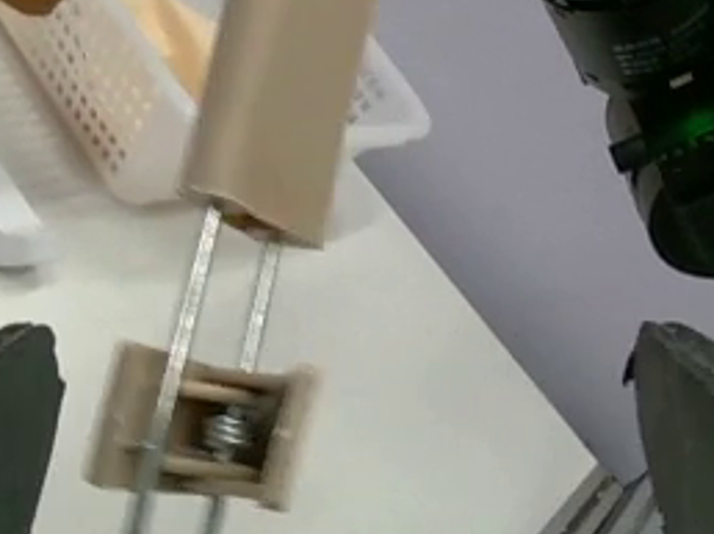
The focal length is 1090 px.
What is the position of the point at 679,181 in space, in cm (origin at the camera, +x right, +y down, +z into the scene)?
(10.0, -2.7, 33.3)

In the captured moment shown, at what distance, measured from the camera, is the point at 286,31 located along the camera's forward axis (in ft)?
0.516

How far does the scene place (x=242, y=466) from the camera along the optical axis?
0.153 meters

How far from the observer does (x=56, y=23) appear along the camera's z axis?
0.636 m

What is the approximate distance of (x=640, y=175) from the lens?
0.346m

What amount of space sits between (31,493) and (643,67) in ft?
0.762

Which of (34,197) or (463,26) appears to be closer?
(34,197)

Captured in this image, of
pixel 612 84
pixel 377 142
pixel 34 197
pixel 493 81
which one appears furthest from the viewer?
pixel 493 81

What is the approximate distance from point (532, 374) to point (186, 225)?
36.5 centimetres

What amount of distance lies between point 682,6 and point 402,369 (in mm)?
480

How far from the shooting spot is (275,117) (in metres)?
0.156

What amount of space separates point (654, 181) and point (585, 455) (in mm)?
545

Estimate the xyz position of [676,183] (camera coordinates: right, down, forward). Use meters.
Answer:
(0.099, -0.026, 0.333)

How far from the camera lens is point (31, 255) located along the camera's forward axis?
0.554 metres

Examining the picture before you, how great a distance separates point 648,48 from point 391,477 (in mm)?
411

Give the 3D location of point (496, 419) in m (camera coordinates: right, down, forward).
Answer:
(0.103, 0.111, 0.796)

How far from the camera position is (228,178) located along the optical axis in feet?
0.491

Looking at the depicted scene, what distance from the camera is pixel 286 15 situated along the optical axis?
0.516ft

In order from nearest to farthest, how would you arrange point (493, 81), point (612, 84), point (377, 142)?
point (612, 84) → point (377, 142) → point (493, 81)

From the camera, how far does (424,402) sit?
2.436ft

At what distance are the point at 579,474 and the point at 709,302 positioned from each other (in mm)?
167
